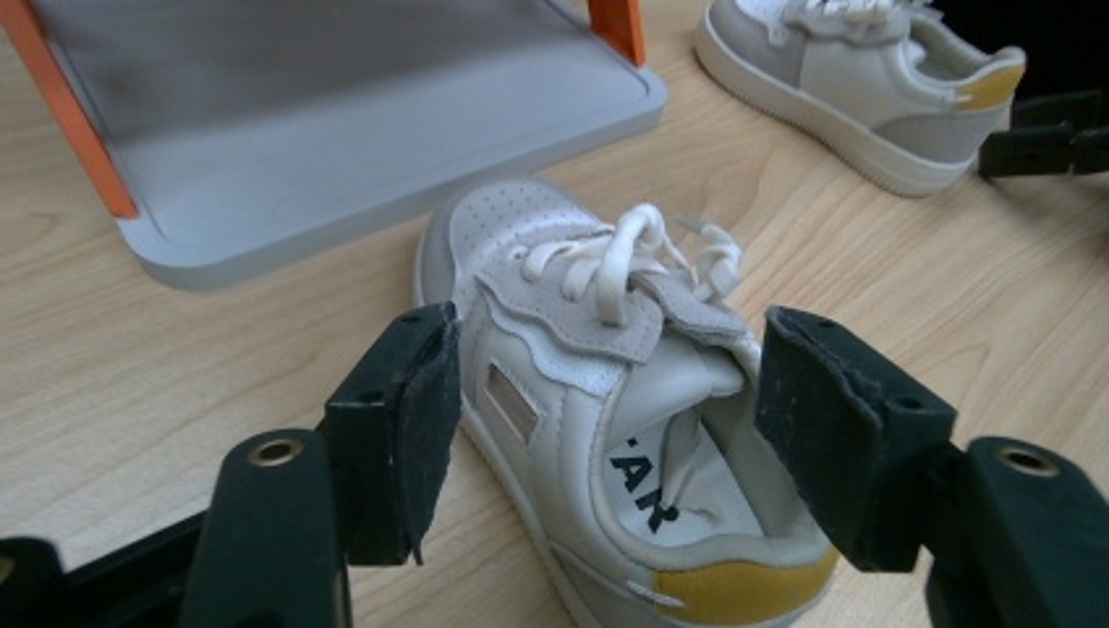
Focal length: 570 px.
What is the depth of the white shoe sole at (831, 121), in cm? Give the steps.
True size ≈ 15.1 cm
Edge pixels: (696, 46), (947, 185)
Apparent size = √((947 − 696)² + (185 − 46)²) = 287 px
Distance = focal length × true size ÷ apparent size = 570 × 15.1 ÷ 287 = 30.0 cm
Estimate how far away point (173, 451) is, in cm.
15.6
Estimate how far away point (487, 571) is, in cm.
15.3
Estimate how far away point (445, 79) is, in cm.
25.9
